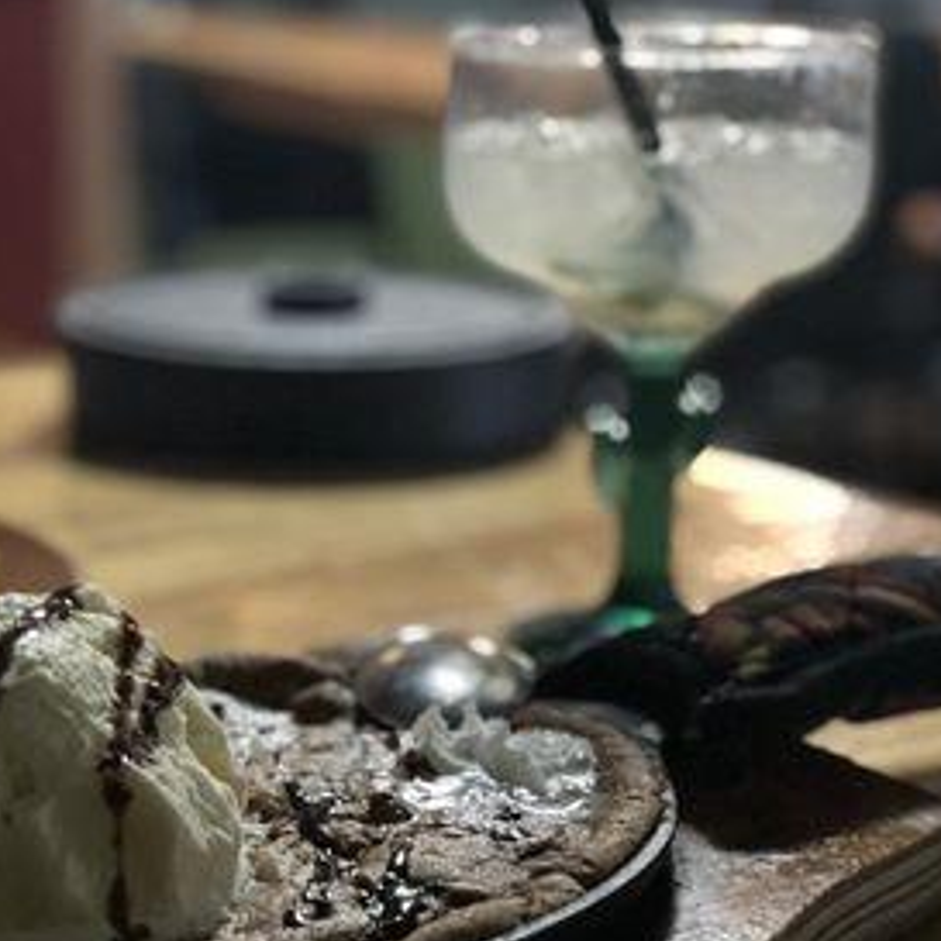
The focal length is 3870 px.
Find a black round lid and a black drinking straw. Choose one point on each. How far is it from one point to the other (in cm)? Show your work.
Black round lid: pixel (311, 322), depth ~ 138.6 cm
Black drinking straw: pixel (594, 8), depth ~ 105.1 cm
Offset across the image ~ 9.6 cm
Depth offset = 138.6 - 105.1 = 33.5 cm
Total distance = sqrt(offset across the image**2 + depth offset**2) = sqrt(9.6**2 + 33.5**2) = 34.8 cm
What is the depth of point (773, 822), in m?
0.929
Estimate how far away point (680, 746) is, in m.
0.947
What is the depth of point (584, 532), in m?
1.262
